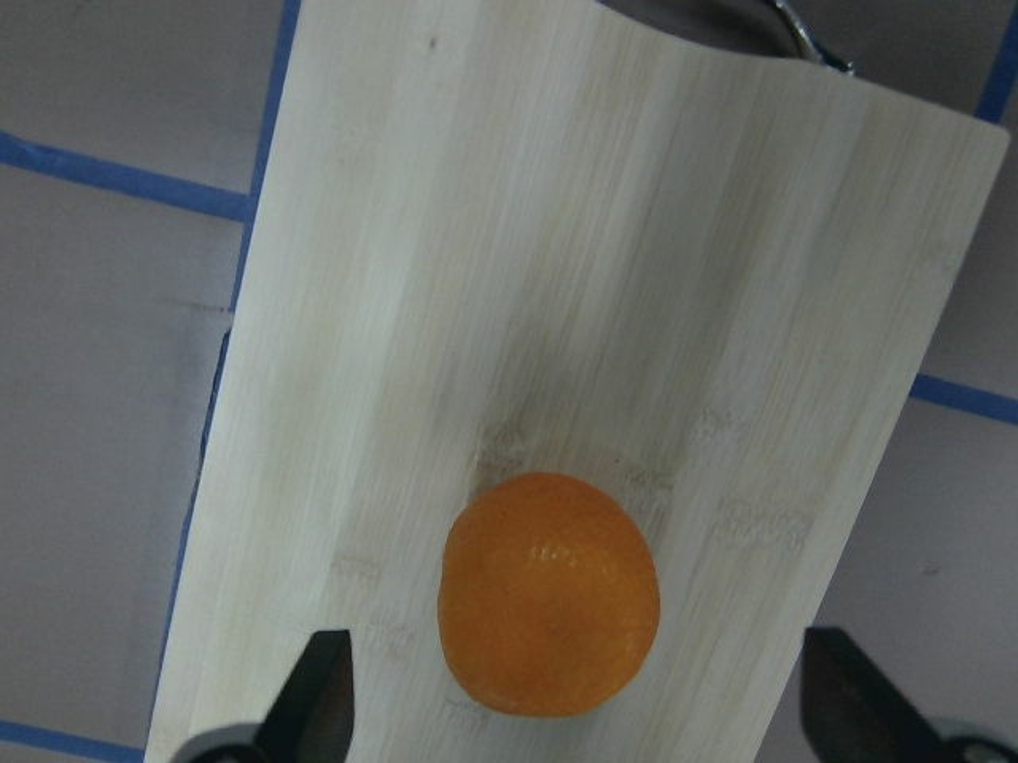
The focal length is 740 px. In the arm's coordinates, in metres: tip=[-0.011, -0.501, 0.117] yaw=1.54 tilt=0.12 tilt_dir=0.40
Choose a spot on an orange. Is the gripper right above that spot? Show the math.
Orange: pixel (549, 600)
Spot straight below the gripper: (548, 542)
Gap right in the picture ≈ -0.001 m
Gap up in the picture ≈ -0.013 m
Picture right, in the arm's axes = (cos(yaw), sin(yaw)) = (cos(1.54), sin(1.54)) = (0.031, 1.000)
Picture up, in the arm's axes = (-sin(yaw), cos(yaw)) = (-1.000, 0.031)
Move = gap right × picture right + gap up × picture up = -0.001 × (0.031, 1.000) + (-0.013) × (-1.000, 0.031) = (0.013, -0.001) m
Target = tip + move = (-0.011, -0.501) + (0.013, -0.001) = (0.002, -0.502) m
Distance to move = √(0.013² + (-0.001)²) = 0.013 m
Lined up (within 0.02 m)? 0.013 < 0.02, so yes
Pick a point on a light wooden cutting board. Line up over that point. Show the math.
Light wooden cutting board: pixel (589, 245)
Spot straight below the gripper: (548, 542)
Gap right in the picture ≈ 0.020 m
Gap up in the picture ≈ 0.083 m
Picture right, in the arm's axes = (cos(yaw), sin(yaw)) = (cos(1.54), sin(1.54)) = (0.031, 1.000)
Picture up, in the arm's axes = (-sin(yaw), cos(yaw)) = (-1.000, 0.031)
Move = gap right × picture right + gap up × picture up = 0.020 × (0.031, 1.000) + 0.083 × (-1.000, 0.031) = (-0.082, 0.023) m
Target = tip + move = (-0.011, -0.501) + (-0.082, 0.023) = (-0.093, -0.478) m
Distance to move = √((-0.082)² + 0.023²) = 0.085 m
Lined up already (within 0.02 m)? 0.085 ≥ 0.02, so no
